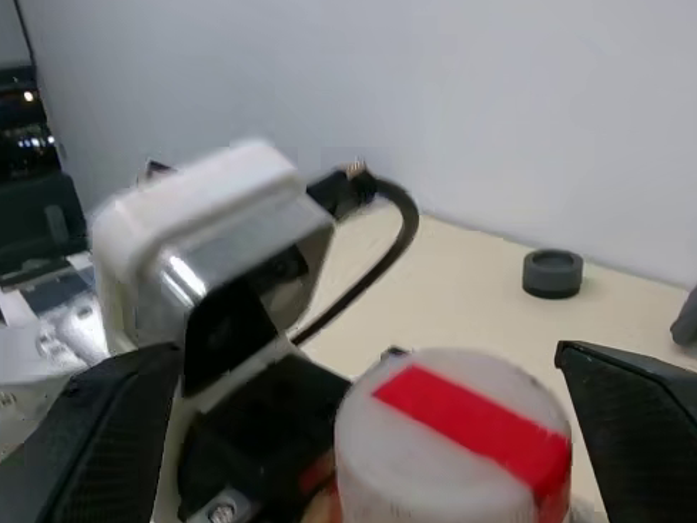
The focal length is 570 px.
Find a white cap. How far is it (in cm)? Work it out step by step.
Location: (455, 441)
Edge pixels: (338, 475), (569, 475)
Apparent span = 569 - 338 = 231 px
Actual span ≈ 3.5 cm
Depth = focal length * actual span / apparent span = 570 * 3.5 / 231 = 8.6 cm
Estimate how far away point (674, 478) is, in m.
0.07
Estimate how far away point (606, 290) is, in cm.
59.6
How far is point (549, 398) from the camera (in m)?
0.09
